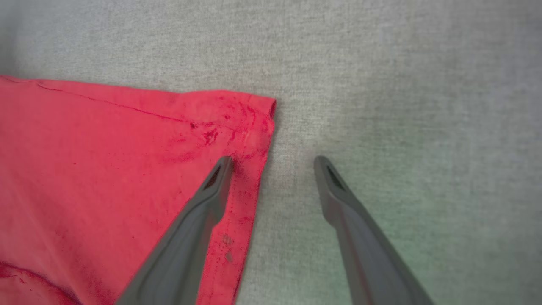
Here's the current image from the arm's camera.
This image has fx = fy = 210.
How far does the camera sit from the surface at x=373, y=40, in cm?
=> 9.9
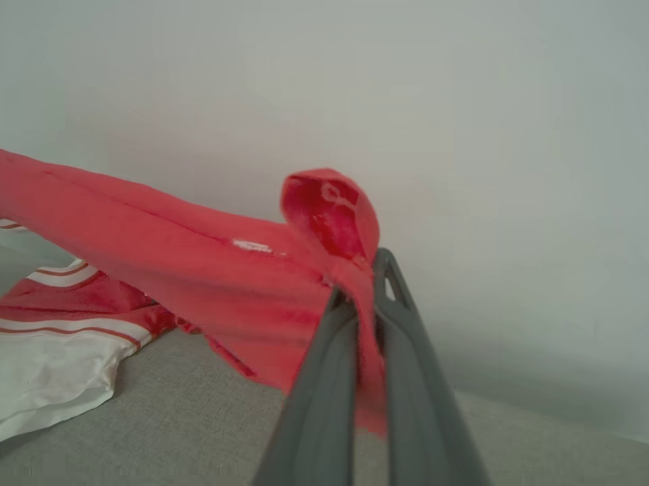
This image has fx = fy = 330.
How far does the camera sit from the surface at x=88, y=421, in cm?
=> 24.7
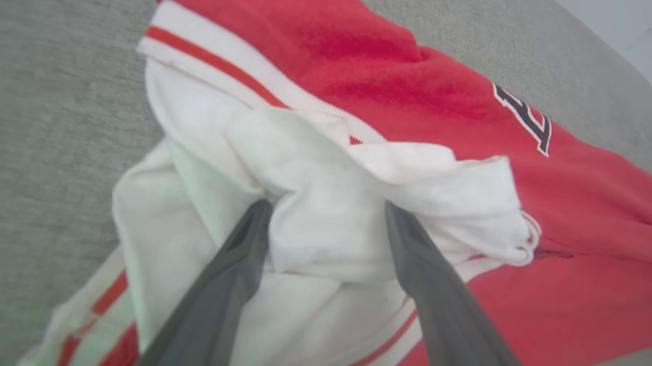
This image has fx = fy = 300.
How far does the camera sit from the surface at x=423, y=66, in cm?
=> 13.9
